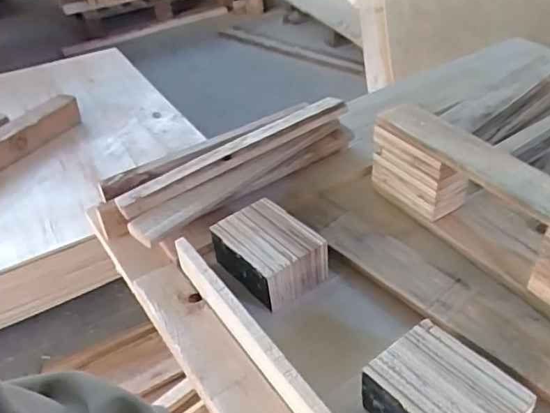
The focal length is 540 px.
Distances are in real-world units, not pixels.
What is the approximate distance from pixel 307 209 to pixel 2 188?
40.81 inches

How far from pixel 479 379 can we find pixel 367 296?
16.9 cm

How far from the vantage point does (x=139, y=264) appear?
75.6cm

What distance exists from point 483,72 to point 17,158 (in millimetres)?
1240

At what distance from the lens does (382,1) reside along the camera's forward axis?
8.999ft

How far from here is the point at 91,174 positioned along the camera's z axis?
1.581 meters

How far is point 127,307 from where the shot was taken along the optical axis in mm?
1405

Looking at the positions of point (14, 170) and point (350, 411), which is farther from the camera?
point (14, 170)

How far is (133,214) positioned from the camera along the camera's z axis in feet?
2.210

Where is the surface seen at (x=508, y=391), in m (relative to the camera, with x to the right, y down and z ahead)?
(0.199, 0.157, 0.457)

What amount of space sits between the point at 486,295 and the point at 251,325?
0.858 feet

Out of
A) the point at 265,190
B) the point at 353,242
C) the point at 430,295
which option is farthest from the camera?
the point at 265,190

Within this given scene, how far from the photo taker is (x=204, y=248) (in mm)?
699

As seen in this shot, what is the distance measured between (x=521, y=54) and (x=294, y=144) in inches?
24.54

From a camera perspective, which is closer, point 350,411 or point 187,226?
point 350,411

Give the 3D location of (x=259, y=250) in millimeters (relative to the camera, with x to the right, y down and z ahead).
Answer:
(-18, 50, 621)

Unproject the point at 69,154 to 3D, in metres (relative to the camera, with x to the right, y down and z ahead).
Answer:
(-0.596, -0.150, 1.573)

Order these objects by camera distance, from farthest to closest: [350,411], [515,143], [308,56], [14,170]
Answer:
[308,56] → [14,170] → [515,143] → [350,411]

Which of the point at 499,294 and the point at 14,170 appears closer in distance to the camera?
the point at 499,294

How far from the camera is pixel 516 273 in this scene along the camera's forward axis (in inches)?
24.27

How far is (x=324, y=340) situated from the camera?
592 millimetres

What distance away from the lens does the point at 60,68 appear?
2050 mm

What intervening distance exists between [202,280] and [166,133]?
107.9cm
